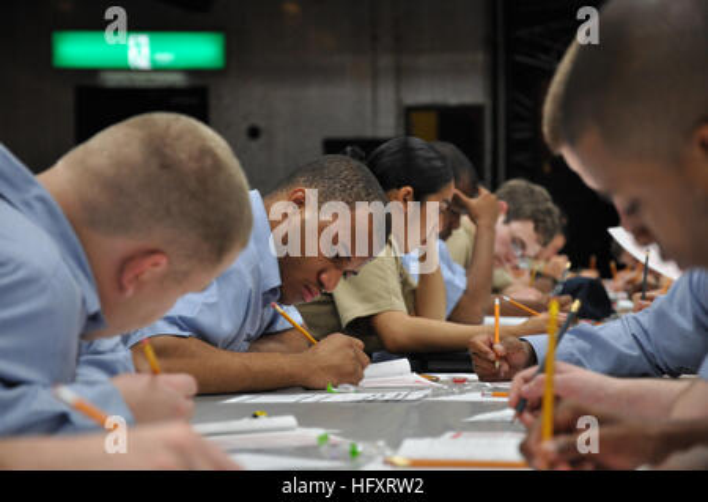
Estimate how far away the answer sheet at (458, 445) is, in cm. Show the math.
Edge pixels: (399, 446), (519, 446)
Real size parallel to the image plane ≈ 14.4 cm
Size in the image = 519 − 399 = 120 px
Focal length ≈ 1730 px
Distance = focal length × real size / size in the image = 1730 × 14.4 / 120 = 207.6 cm
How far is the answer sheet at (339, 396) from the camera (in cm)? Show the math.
Edge pixels: (230, 398), (429, 395)
Real size parallel to the image plane ≈ 27.2 cm
Size in the image = √((429 − 230)² + (398 − 395)²) = 199 px
Distance = focal length × real size / size in the image = 1730 × 27.2 / 199 = 236.5 cm
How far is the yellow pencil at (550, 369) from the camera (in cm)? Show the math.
Edge pixels: (552, 299), (546, 441)
Real size parallel to the image plane ≈ 15.6 cm
Size in the image = √((552 − 546)² + (441 − 299)²) = 142 px
Distance = focal length × real size / size in the image = 1730 × 15.6 / 142 = 190.1 cm
